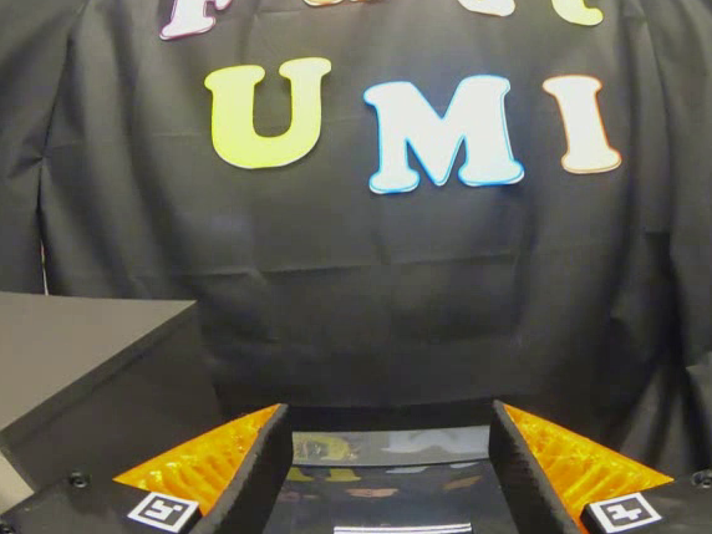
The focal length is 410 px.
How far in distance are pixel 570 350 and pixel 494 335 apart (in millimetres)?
205

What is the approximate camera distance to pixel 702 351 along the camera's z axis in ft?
2.115

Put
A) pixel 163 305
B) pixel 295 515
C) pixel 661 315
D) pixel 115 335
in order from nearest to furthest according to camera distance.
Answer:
pixel 115 335, pixel 295 515, pixel 163 305, pixel 661 315

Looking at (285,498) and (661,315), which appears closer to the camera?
(285,498)

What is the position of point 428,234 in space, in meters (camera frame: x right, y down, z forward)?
(0.158, -0.081, 0.877)

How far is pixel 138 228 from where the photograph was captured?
904 mm

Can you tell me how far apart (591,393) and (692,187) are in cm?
65.4

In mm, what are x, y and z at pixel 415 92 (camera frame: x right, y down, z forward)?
(127, -458, 849)

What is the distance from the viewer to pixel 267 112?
2.947ft

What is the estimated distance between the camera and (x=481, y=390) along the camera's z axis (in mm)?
907

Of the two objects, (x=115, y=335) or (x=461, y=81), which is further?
(x=461, y=81)

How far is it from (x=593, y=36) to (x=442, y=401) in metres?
1.189

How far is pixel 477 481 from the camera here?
35.8 centimetres

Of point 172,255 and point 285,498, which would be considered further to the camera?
point 172,255

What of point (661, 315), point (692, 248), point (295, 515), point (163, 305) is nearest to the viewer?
point (295, 515)

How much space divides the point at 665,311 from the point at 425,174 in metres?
0.725

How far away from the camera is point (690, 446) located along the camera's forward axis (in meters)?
0.619

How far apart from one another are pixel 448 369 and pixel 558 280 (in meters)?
0.349

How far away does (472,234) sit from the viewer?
868 millimetres

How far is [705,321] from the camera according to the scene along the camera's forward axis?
0.642 m

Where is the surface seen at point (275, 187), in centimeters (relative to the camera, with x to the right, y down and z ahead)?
(-18.7, -20.7, 91.0)

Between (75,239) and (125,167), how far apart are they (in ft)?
0.800

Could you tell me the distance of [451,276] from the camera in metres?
0.881
